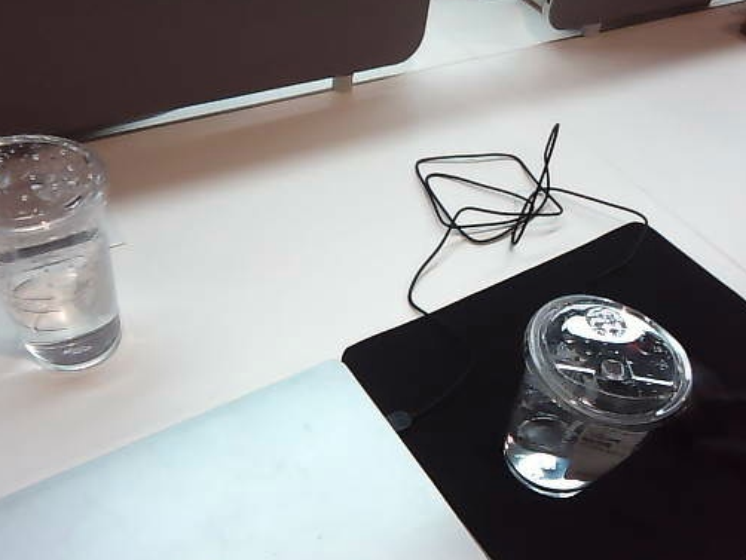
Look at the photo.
1. How wide must the gripper open to fit around the cup? In meters, please. Roughly is fine. Just the number.
0.13
